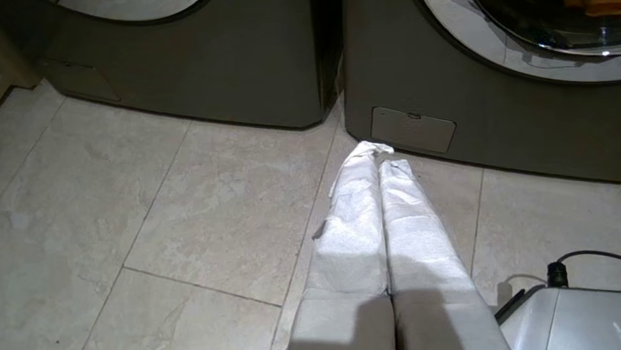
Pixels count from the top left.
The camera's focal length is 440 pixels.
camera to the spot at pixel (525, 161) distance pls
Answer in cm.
97.4 centimeters
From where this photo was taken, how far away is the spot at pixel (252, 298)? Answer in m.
0.963 meters
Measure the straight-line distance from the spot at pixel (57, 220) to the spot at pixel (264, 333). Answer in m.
0.630 meters
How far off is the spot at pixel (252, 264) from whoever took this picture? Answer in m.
1.002 meters
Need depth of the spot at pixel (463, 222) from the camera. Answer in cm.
98.8 centimeters
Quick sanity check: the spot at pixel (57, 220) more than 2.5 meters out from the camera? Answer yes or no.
no
